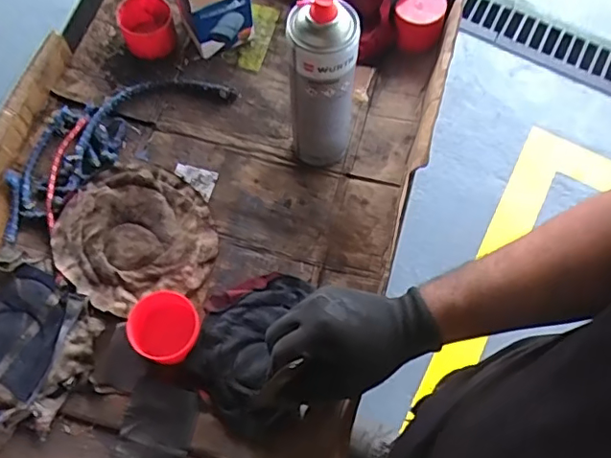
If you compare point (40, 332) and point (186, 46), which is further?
point (186, 46)

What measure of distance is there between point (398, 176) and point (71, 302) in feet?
1.251

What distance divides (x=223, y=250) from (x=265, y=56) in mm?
281

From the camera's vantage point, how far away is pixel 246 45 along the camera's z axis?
742 mm

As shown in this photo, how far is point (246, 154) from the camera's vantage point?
669 millimetres

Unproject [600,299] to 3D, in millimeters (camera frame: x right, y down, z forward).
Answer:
(224, 54, 416)

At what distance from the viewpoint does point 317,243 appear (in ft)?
2.016

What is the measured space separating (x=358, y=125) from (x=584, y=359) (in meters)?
0.438

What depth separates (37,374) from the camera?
22.15 inches

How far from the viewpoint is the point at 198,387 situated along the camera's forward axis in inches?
21.74

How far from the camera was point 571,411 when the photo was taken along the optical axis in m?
0.295

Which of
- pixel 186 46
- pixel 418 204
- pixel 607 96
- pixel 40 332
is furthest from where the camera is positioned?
pixel 607 96

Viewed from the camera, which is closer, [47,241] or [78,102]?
[47,241]

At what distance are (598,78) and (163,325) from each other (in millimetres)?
1798

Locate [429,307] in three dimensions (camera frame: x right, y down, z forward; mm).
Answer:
(104, 66, 464)

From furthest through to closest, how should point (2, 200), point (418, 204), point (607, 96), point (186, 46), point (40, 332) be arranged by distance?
point (607, 96)
point (418, 204)
point (186, 46)
point (2, 200)
point (40, 332)

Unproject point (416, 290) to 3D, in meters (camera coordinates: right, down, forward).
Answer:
(0.098, 0.054, 0.482)

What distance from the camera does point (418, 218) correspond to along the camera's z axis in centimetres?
154.1

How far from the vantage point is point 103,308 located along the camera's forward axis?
0.590 meters

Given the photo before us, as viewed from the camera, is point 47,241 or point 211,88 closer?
point 47,241

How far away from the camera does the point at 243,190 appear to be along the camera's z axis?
0.641 metres

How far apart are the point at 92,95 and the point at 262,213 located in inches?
10.80

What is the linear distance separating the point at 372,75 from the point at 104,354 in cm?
45.8
